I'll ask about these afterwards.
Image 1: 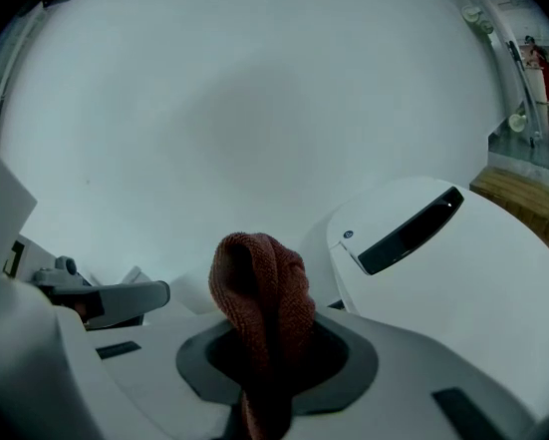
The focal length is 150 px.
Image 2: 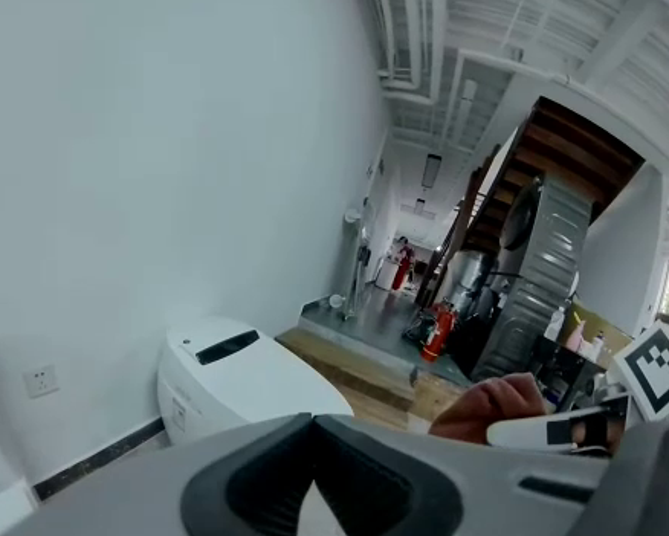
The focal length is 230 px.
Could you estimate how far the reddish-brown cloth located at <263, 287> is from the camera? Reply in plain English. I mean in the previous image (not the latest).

By my estimate, the reddish-brown cloth located at <263, 287> is 7.7 cm from the camera.

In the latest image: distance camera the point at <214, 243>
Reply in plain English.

The point at <214, 243> has a depth from the camera of 78.1 cm.

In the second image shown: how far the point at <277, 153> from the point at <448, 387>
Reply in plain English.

The vector from the point at <277, 153> to the point at <448, 387> has a length of 165.7 cm.

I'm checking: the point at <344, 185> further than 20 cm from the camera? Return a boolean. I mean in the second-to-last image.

True

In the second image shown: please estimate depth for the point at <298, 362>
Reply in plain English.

The range from the camera to the point at <298, 362> is 76.7 cm.

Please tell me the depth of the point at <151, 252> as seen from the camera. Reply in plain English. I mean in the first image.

The scene depth at the point at <151, 252> is 44.6 cm.

